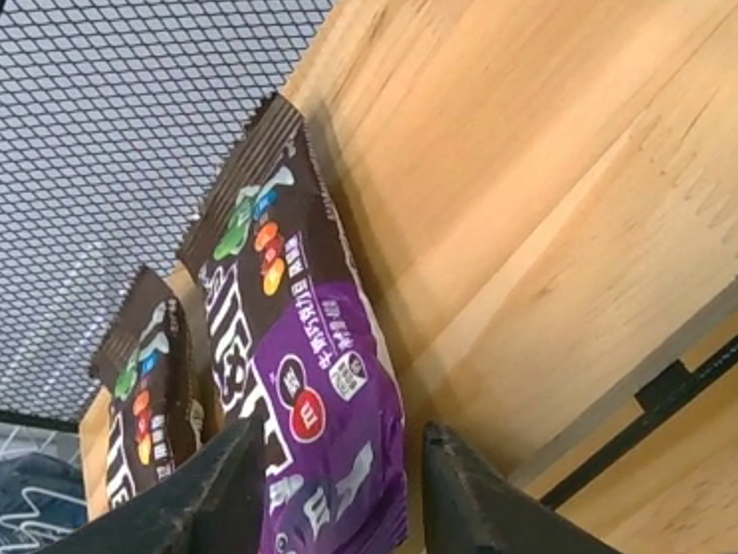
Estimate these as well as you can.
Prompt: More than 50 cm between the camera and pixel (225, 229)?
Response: no

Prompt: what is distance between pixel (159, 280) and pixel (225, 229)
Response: ~3.6 cm

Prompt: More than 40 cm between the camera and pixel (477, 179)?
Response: no

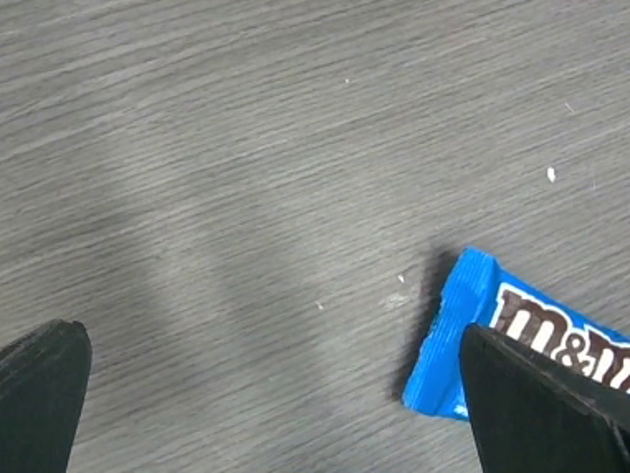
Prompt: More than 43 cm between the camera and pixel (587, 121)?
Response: no

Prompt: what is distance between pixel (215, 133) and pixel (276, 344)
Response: ~8.0 cm

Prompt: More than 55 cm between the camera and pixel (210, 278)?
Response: no

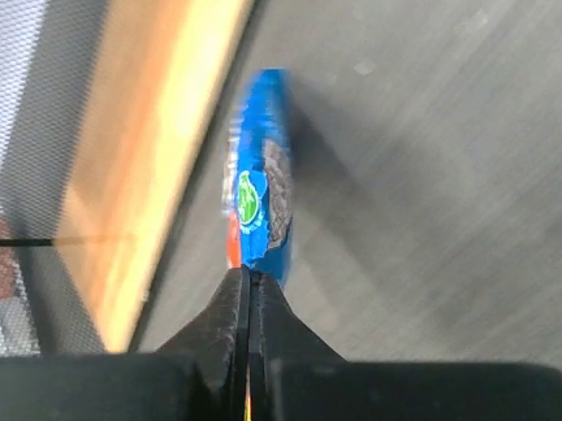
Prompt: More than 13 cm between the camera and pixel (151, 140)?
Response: yes

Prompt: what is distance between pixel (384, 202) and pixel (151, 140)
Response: ~17.3 cm

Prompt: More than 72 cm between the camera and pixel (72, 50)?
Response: no

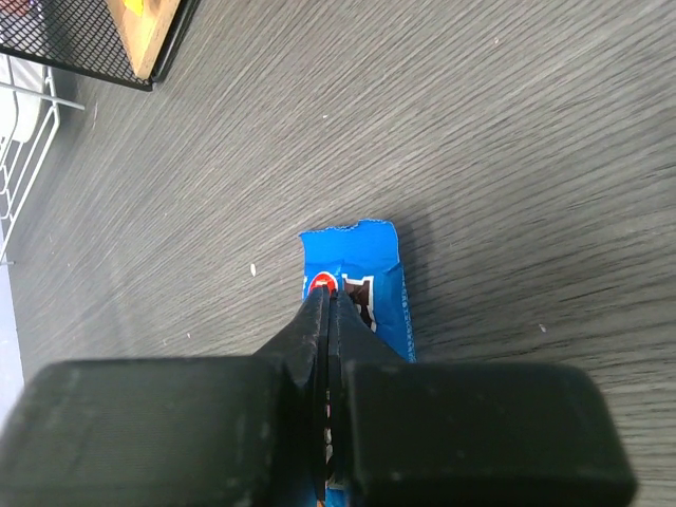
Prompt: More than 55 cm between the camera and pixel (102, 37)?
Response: no

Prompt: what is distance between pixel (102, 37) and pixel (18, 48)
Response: ~5.2 cm

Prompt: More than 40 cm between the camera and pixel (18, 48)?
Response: no

